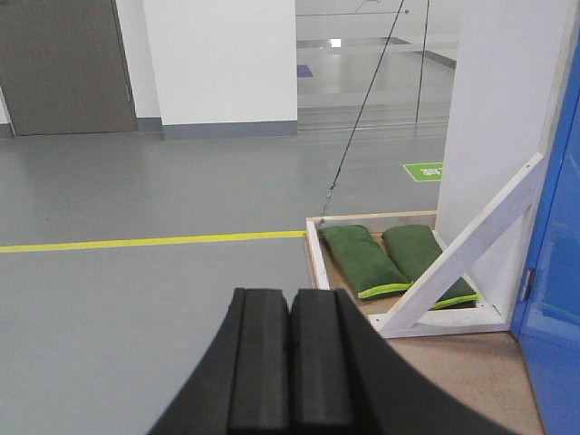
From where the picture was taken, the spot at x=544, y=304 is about 1134 mm away.
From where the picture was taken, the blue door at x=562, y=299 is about 1029 mm away.
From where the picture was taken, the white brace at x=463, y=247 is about 1210 mm away.
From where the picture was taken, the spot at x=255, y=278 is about 1654 mm away.
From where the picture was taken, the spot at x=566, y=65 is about 1004 mm away.
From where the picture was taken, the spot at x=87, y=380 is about 1253 mm away.
